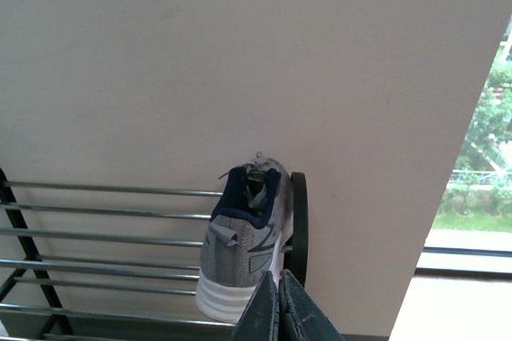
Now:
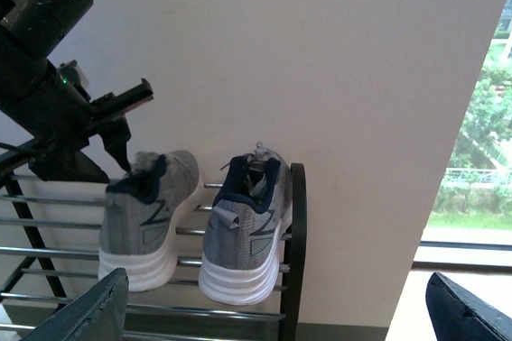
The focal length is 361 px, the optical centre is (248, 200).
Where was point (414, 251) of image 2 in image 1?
[417, 258]
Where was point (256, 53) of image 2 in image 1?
[256, 59]
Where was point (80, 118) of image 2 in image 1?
moved
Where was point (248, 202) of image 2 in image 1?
[247, 218]
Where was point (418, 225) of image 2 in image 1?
[421, 233]
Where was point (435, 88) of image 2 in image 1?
[439, 96]
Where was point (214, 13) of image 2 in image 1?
[212, 17]
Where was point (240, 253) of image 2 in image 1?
[239, 271]
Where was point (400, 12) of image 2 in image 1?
[404, 17]
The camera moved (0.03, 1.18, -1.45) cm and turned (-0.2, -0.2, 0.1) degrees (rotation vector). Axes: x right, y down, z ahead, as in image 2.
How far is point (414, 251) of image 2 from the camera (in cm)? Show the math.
In image 1: (417, 258)
Lens distortion: small
Corrected for the turn = (417, 258) rotated by (0.2, 0.2, -0.1) degrees = (419, 257)
Parallax in y = 257 − 251 = 6 px, too small to triangulate
Depth by eye ≈ 65.9 cm
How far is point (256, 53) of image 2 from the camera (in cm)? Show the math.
In image 1: (256, 59)
Lens distortion: small
Corrected for the turn = (256, 59) rotated by (0.2, 0.2, -0.1) degrees = (257, 58)
Parallax in y = 58 − 53 = 5 px, too small to triangulate
Depth by eye ≈ 48.1 cm
